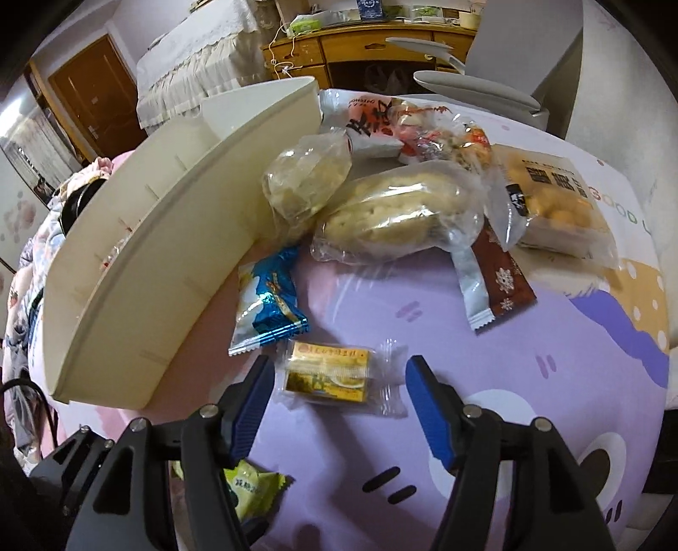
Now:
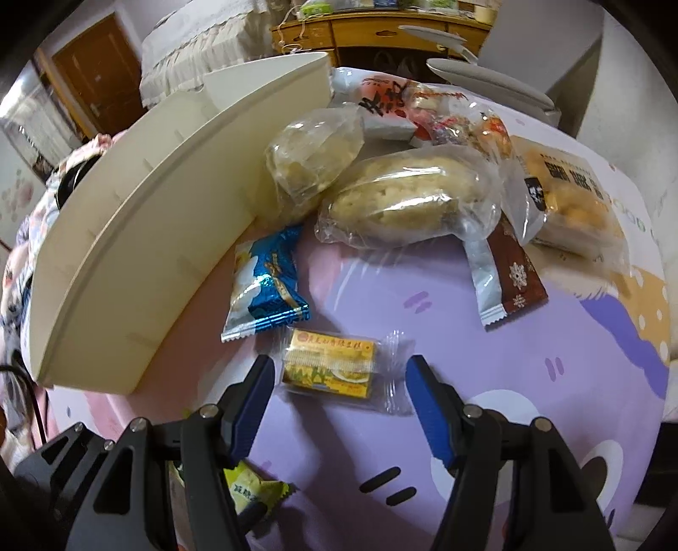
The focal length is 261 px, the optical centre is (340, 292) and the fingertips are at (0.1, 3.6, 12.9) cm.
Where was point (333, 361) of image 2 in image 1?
[331, 369]
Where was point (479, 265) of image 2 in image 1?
[465, 272]
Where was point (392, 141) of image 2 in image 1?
[381, 158]
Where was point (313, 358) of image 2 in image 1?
[313, 366]
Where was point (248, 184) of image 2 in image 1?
[247, 208]
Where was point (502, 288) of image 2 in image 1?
[489, 293]
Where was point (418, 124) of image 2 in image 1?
[404, 141]
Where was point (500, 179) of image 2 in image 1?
[483, 188]
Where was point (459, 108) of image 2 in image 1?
[443, 122]
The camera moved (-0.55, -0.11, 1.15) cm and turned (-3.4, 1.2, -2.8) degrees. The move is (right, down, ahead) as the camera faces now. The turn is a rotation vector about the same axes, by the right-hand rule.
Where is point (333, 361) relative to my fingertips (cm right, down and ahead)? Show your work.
Match in image 1: (331, 369)
Lens distortion: small
With the camera's turn undone = (331, 369) rotated by (3.4, -1.2, 2.8) degrees = (322, 352)
Parallax in x = 322 - 333 = -11 px
Pixels from centre = 322 - 340 = -18 px
Depth = (focal length · move right - pixels from centre · move ahead) / parallax = (261 · (-0.55) - (-18) · 1.15) / (-11) = (-143.55 - (-20.7)) / (-11) = -122.85 / (-11) = 11.2 cm
Right of the camera = (x - centre x) · depth / focal length = (333 - 340) · 11.2 / 261 = -0.3 cm
Down from the camera = (y - centre y) · depth / focal length = (361 - 292) · 11.2 / 261 = 3.0 cm
Offset = (right, down, depth) - fingertips = (-0.3, 3.0, 11.2) - (0.1, 3.6, 12.9) = (-0.4, -0.6, -1.7) cm
Between the fingers? maybe
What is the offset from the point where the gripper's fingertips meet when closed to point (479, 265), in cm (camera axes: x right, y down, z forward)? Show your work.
Match in image 1: (465, 272)
Lens distortion: too large to triangulate
Estimated depth ≈ 12.6 cm
Right of the camera ≈ 7.5 cm
Down from the camera ≈ -1.5 cm
Offset = (right, down, depth) - fingertips = (7.5, -1.5, 12.6) - (0.1, 3.6, 12.9) = (7.4, -5.1, -0.3) cm
Between the fingers? no
